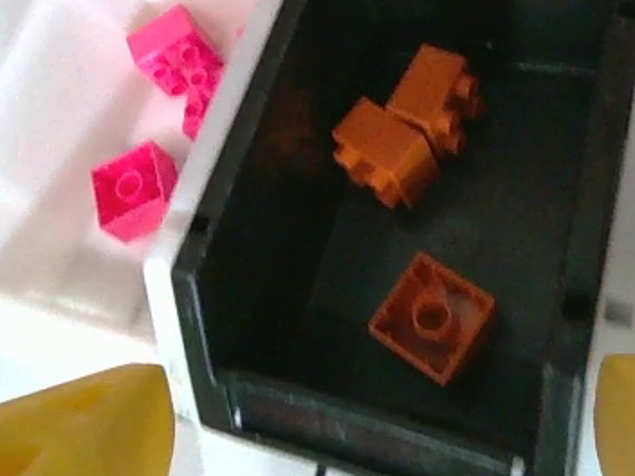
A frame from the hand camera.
Would shifting the gripper to the left, as the camera sees it, shrink its sideways misalignment with the pink lego at [134, 186]?
yes
One statement says the orange lego at [433, 318] is right of the image centre; another says it is left. Which should be accepted, the second or the first?
the first
If the orange lego at [433, 318] slid into the pink lego at [134, 186], which way would the pink lego at [134, 186] get knocked from the camera's view, right or left?
left
Scanning the photo from top to bottom, which of the orange lego at [433, 318] or the pink lego at [134, 186] would you reach last?
the orange lego
